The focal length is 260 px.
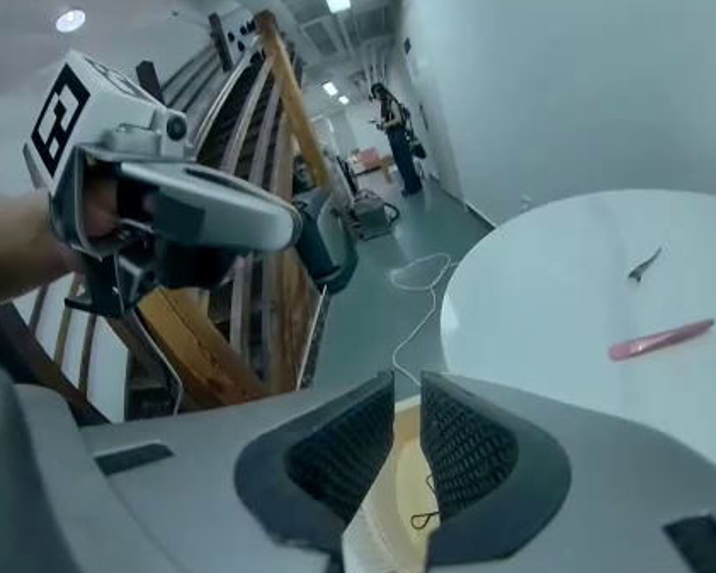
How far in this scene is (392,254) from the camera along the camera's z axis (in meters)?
2.179

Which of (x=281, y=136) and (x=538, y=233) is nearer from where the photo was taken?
(x=538, y=233)

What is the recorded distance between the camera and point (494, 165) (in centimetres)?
134.2

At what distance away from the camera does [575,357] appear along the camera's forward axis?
176mm

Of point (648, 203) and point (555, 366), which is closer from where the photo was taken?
point (555, 366)

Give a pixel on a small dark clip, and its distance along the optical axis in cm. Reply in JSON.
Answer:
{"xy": [647, 266], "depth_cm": 18.4}

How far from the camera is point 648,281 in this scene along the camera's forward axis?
172mm

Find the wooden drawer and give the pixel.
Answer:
(376,536)

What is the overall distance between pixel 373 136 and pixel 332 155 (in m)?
1.663

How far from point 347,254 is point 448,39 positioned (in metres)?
1.800

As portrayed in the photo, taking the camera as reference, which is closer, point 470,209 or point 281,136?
point 281,136

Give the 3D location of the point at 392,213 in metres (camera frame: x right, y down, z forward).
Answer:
(0.379, -0.843, 2.862)

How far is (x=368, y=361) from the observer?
1.338m

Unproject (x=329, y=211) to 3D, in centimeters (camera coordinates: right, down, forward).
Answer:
(-23.1, -56.3, 192.0)

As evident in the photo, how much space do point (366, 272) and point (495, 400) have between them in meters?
2.019

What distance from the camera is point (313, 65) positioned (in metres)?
3.149

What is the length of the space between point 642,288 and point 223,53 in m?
5.687

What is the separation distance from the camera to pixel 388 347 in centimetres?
135.6

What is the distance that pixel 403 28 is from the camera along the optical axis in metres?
1.920
